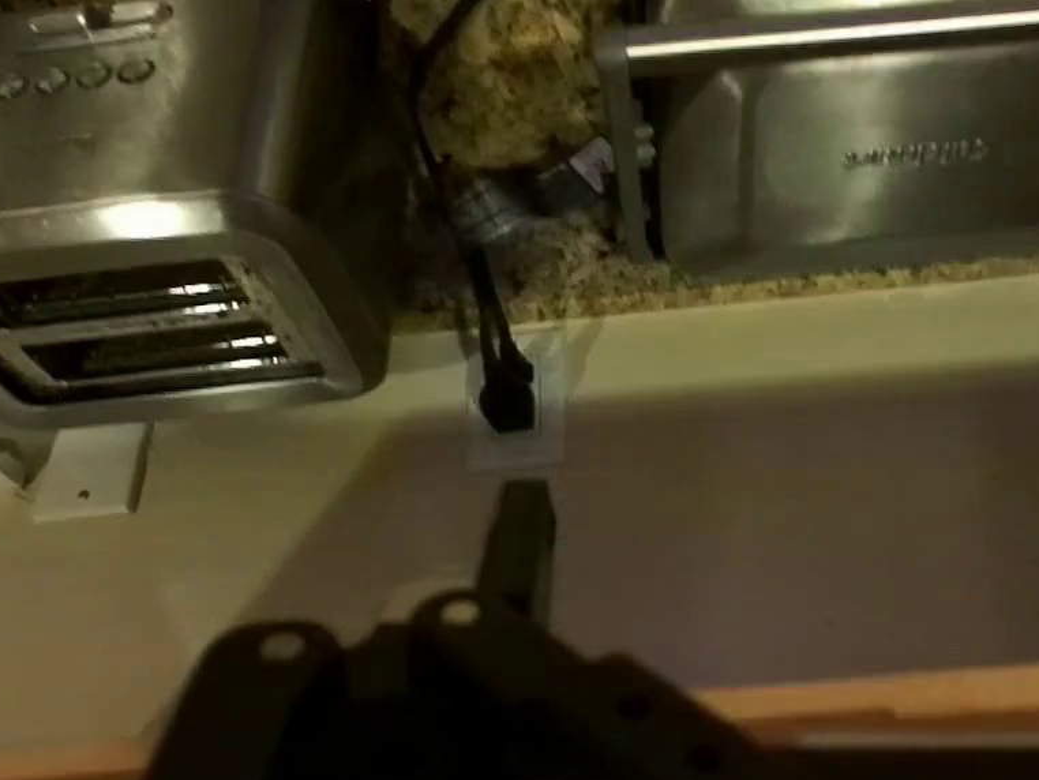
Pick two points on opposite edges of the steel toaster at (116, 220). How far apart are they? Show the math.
Actual size ≈ 23.8 cm
Edges: (91, 7), (140, 419)
Apparent size = √((140 - 91)² + (419 - 7)²) = 415 px
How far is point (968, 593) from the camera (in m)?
0.605
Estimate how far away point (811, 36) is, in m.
0.418
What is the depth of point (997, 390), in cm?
68.0
